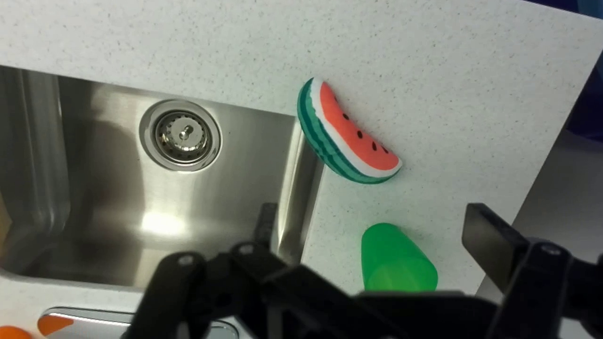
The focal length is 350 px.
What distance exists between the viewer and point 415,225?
42.8 centimetres

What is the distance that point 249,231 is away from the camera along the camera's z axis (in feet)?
1.947

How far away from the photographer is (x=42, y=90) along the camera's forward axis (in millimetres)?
462

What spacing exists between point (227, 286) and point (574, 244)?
30.92 inches

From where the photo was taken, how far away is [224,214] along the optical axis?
0.584 metres

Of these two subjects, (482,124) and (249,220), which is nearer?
(482,124)

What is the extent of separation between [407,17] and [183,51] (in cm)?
21.4

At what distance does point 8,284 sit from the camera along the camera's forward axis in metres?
0.429

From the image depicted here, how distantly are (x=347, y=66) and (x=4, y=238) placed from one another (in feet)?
1.342

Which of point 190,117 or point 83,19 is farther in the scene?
point 190,117

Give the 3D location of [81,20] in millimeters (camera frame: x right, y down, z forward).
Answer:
(-200, -135, 311)

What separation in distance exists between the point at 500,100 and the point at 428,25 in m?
0.115

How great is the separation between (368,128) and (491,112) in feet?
0.438

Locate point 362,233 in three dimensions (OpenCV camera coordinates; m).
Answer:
(0.074, 0.078, 0.430)

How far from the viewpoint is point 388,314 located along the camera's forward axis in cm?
8.8

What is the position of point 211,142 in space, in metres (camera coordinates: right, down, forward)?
(-0.143, -0.044, 0.542)

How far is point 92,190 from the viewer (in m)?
0.547

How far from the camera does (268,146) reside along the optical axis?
21.19 inches

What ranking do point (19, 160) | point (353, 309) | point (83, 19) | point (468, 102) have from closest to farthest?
point (353, 309) → point (83, 19) → point (468, 102) → point (19, 160)

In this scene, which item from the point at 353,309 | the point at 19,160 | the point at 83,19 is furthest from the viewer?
the point at 19,160

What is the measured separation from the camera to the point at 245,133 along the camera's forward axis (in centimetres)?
53.0

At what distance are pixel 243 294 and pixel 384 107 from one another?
289 millimetres
